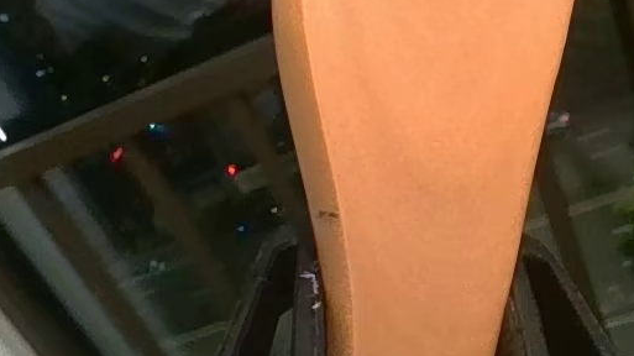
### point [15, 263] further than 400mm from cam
Yes.

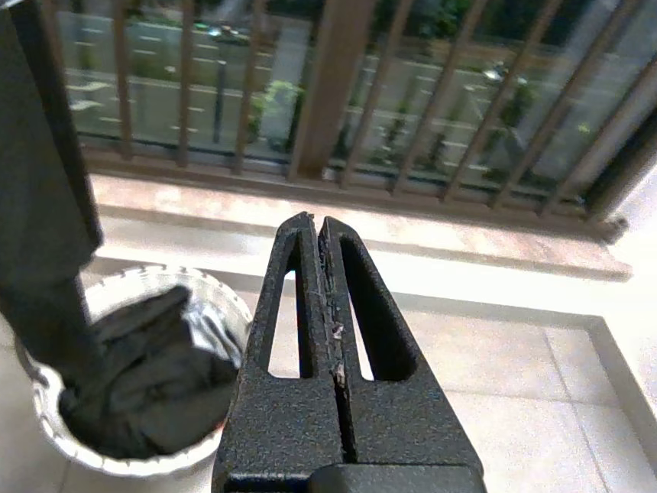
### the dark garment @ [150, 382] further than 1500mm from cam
No.

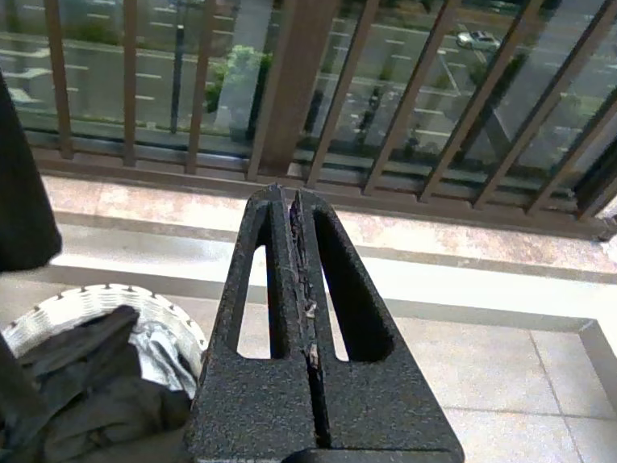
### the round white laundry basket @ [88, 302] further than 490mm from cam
Yes.

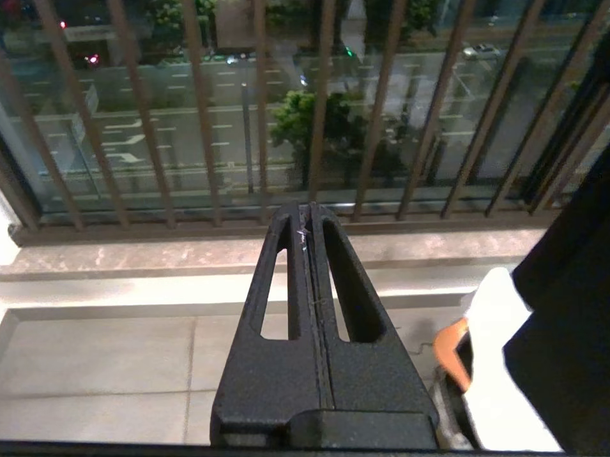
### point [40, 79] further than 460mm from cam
Yes.

